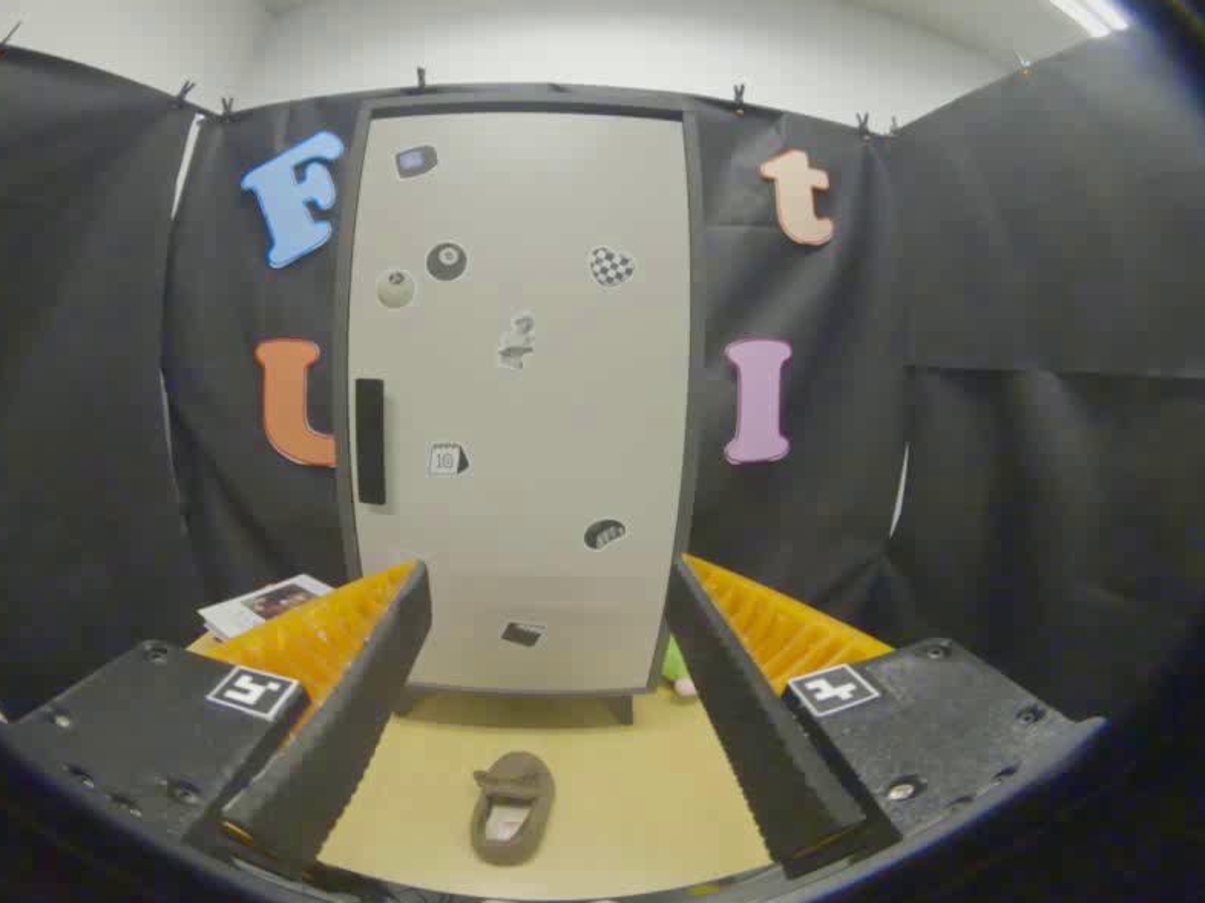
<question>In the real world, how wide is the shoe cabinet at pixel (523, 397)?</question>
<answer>38.1 cm</answer>
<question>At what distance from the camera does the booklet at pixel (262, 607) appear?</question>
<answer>69.7 cm</answer>
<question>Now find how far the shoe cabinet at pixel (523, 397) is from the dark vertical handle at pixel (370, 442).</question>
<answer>17.2 cm</answer>
